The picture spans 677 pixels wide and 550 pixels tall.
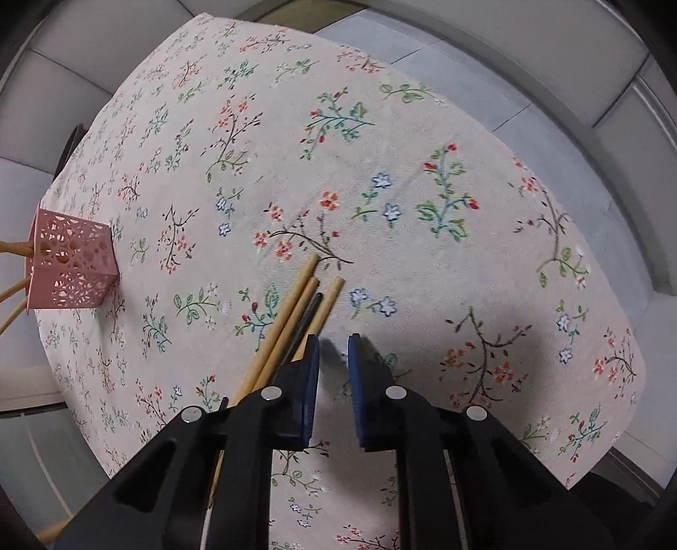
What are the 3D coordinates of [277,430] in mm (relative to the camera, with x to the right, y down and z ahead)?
(-16, 43, 65)

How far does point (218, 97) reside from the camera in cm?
16.6

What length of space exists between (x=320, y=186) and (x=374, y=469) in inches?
6.31

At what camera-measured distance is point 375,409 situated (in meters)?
0.073

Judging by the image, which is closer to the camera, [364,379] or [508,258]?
[364,379]

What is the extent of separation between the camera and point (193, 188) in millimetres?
161

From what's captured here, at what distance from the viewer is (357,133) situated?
13.2 cm

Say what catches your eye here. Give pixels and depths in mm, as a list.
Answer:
- floral tablecloth [380,170]: 127 mm

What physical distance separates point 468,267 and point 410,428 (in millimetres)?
83

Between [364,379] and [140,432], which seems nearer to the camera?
[364,379]

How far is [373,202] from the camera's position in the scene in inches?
5.01

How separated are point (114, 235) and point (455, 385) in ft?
1.018

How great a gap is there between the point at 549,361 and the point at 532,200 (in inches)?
3.36

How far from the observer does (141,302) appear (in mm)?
170

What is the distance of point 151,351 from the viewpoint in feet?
0.537

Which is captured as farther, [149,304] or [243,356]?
[149,304]

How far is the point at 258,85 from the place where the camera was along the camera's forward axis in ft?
0.509

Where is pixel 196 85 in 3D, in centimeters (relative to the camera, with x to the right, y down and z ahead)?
(-13.7, -19.6, 17.8)
